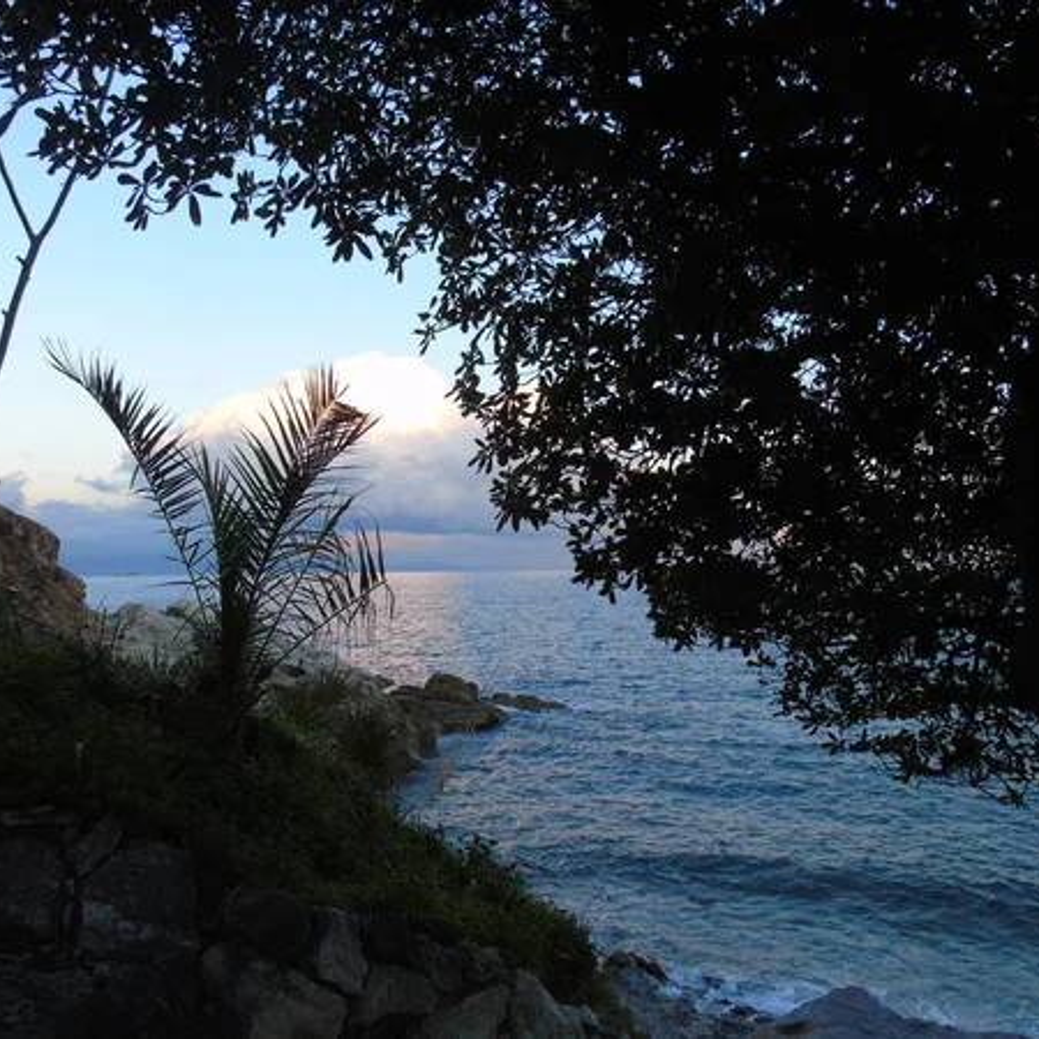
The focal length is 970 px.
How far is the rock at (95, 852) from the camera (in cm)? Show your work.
Endpoints: (71, 866), (120, 825)
Real size: about 35.2 cm
Apparent size = sqrt((120 - 71)^2 + (866 - 825)^2) = 64 px
Distance = focal length * real size / apparent size = 970 * 35.2 / 64 = 533.5 cm
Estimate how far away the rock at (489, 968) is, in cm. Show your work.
Endpoints: (467, 973), (508, 973)
Real size: about 25.8 cm
Apparent size = 508 - 467 = 41 px
Distance = focal length * real size / apparent size = 970 * 25.8 / 41 = 610.4 cm
